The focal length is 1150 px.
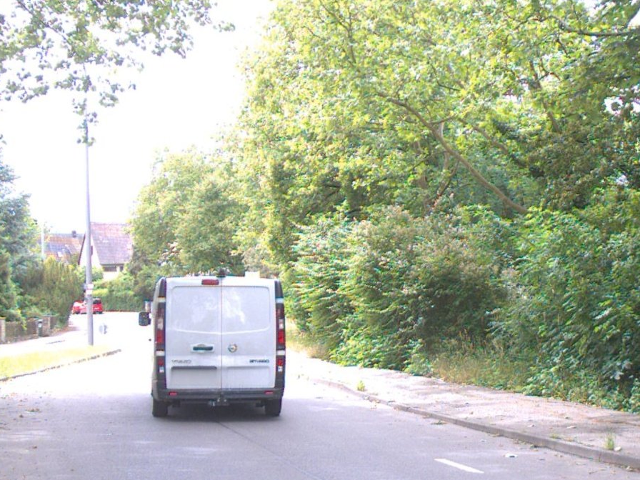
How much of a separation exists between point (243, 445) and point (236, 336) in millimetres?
2623

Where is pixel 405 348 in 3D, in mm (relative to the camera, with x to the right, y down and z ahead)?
(1907, 2310, 25554)

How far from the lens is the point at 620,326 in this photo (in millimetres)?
16317

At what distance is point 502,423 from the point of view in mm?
14435

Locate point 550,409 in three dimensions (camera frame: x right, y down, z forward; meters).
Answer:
(3.23, 2.26, 15.95)

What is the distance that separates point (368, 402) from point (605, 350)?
4175 mm

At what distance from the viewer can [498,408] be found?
16.3 meters

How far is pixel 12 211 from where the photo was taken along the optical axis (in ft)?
261

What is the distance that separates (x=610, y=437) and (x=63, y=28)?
457 inches

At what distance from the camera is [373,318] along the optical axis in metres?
27.8

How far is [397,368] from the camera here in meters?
25.7

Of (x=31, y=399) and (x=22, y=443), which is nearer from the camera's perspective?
(x=22, y=443)

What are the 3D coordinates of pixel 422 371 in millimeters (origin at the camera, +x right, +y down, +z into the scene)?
(2104, 2583, 23517)

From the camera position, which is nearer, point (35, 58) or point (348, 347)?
point (35, 58)

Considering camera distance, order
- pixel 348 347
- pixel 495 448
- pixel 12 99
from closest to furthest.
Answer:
pixel 495 448 → pixel 12 99 → pixel 348 347

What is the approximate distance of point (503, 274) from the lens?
78.8 feet

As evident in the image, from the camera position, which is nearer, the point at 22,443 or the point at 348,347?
the point at 22,443

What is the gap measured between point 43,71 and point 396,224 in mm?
10579

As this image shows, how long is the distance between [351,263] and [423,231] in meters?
2.00

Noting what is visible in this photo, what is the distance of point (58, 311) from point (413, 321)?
59387 millimetres

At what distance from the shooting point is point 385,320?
26.8 metres

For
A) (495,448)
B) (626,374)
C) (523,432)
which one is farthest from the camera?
(626,374)

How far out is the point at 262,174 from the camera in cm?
4126
